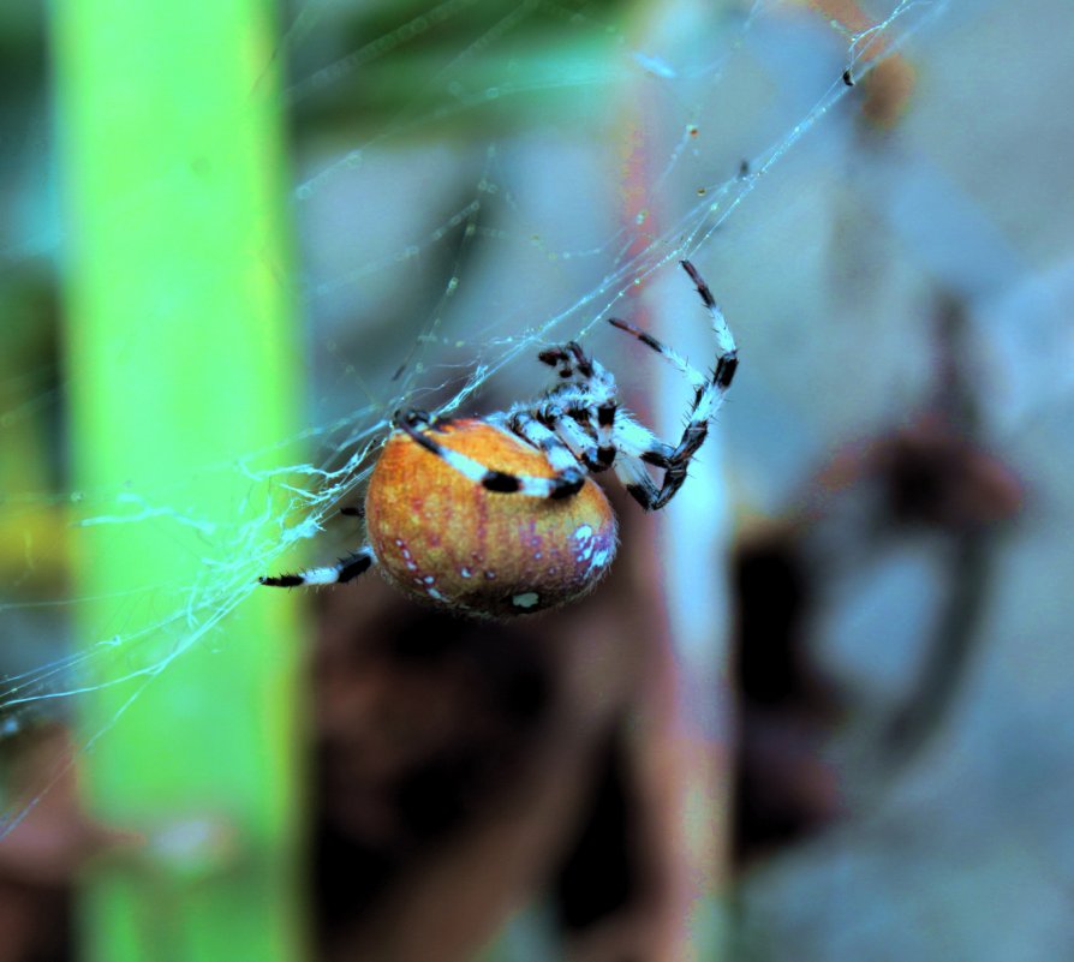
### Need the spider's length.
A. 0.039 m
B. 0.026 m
B

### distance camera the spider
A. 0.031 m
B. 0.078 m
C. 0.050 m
B

